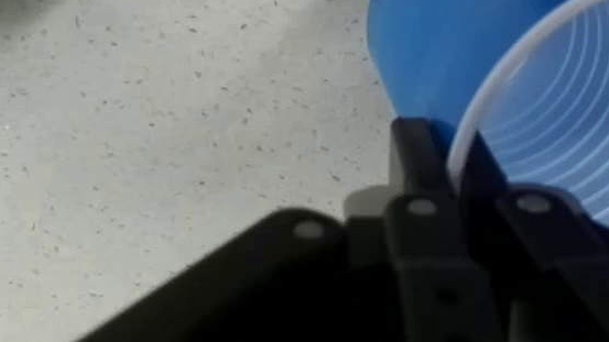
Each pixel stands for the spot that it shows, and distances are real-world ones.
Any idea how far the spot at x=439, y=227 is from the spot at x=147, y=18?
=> ~21.9 cm.
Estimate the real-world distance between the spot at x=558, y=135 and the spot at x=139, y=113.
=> ~18.2 cm.
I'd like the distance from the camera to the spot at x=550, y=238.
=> ~11.9 cm.
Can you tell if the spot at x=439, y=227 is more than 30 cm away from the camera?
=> No.
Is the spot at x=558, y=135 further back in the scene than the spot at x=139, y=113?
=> No.
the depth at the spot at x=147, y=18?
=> ~31.2 cm.
